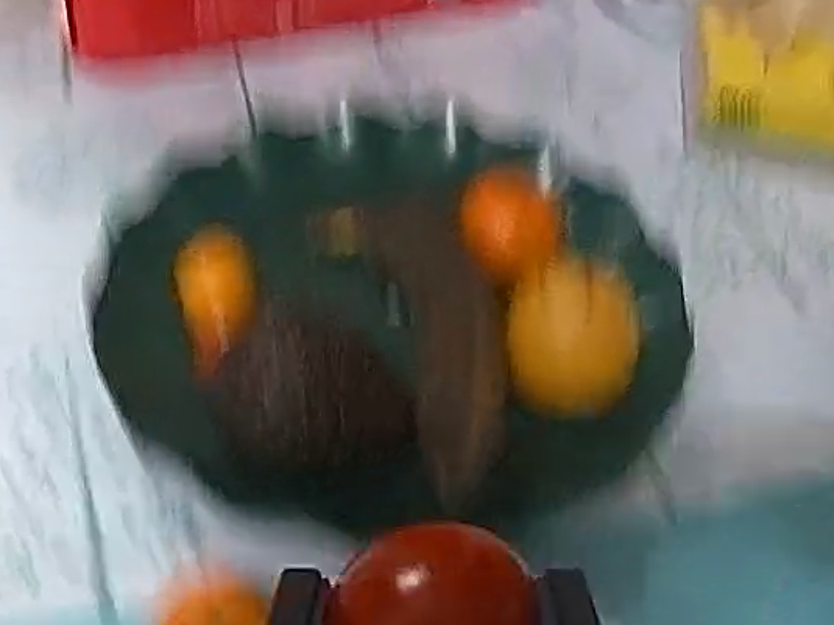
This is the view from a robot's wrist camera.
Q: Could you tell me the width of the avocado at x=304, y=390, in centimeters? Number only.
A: 6.0
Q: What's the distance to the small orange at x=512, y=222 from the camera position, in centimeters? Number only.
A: 39.2
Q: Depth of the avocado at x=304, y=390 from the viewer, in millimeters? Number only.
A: 307
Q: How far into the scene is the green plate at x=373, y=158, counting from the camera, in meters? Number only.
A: 0.451
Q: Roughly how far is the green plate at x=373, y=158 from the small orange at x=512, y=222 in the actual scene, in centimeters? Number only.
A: 9.3
